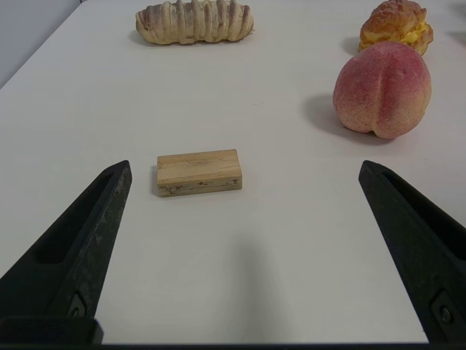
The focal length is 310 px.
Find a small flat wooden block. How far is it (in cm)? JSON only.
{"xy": [198, 172], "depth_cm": 22.6}
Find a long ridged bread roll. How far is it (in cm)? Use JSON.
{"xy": [194, 22], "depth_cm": 39.3}
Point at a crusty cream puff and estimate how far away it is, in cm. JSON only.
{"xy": [396, 25], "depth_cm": 33.9}
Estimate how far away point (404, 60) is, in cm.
22.4
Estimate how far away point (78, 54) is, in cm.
40.4
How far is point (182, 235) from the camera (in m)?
0.210
